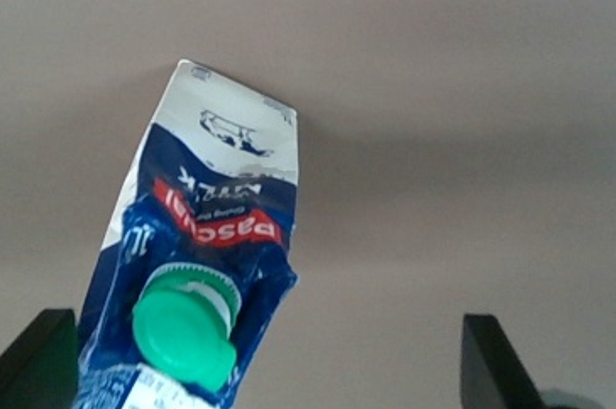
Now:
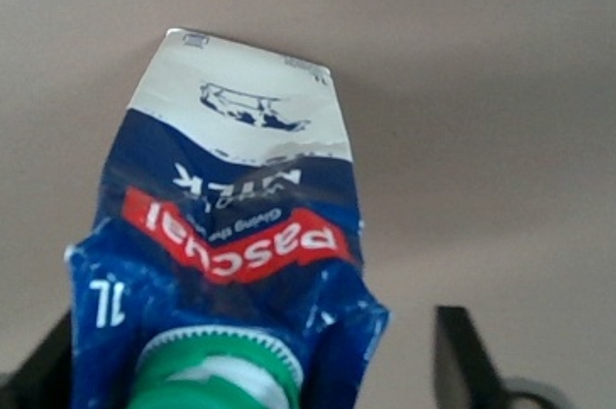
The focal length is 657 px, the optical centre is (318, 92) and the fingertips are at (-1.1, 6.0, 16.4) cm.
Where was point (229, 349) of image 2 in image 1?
[203, 279]
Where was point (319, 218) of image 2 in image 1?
[267, 217]
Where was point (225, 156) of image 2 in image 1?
[212, 166]
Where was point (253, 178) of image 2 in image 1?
[228, 184]
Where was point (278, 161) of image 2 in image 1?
[247, 176]
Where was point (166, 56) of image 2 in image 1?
[178, 83]
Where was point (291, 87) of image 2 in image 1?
[265, 122]
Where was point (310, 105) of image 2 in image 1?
[276, 139]
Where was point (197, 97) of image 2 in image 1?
[197, 120]
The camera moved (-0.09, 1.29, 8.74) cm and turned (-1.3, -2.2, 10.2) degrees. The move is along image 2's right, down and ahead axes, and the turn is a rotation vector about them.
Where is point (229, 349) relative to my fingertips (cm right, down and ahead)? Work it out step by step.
In image 1: (203, 279)
Lens distortion: small
Without the rotation = (203, 279) rotated by (1.3, 2.2, -10.2) degrees = (262, 277)
Shift in y = 277 − 349 = -72 px
Pixels from centre = 277 − 92 = 185 px
Depth = (focal length × move down − pixels from centre × move ahead) / shift = (657 × 1.29 − 185 × 8.74) / (-72) = (847.53 − 1616.9) / (-72) = -769.37 / (-72) = 10.7 cm
Right of the camera = (x − centre x) × depth / focal length = (229 − 318) × 10.7 / 657 = -1.4 cm
Down from the camera = (y − centre y) × depth / focal length = (349 − 92) × 10.7 / 657 = 4.2 cm
From the fingertips = (right, down, depth) − fingertips = (-1.4, 4.2, 10.7) − (-1.1, 6.0, 16.4) = (-0.3, -1.8, -5.7) cm
Is that point where the fingertips would close? no
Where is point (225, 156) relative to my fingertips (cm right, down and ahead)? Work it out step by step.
In image 1: (212, 166)
Lens distortion: small
Without the rotation = (212, 166) rotated by (1.3, 2.2, -10.2) degrees = (251, 166)
Shift in x = 251 − 225 = 26 px
Pixels from centre = 251 − 318 = -67 px
Depth = (focal length × move right − pixels from centre × move ahead) / shift = (657 × (-0.09) − (-67) × 8.74) / 26 = (-59.13 − (-585.58)) / 26 = 526.45 / 26 = 20.2 cm
Right of the camera = (x − centre x) × depth / focal length = (225 − 318) × 20.2 / 657 = -2.9 cm
Down from the camera = (y − centre y) × depth / focal length = (156 − 92) × 20.2 / 657 = 2.0 cm
From the fingertips = (right, down, depth) − fingertips = (-2.9, 2.0, 20.2) − (-1.1, 6.0, 16.4) = (-1.8, -4.0, 3.8) cm
Is that point where the fingertips would close? no
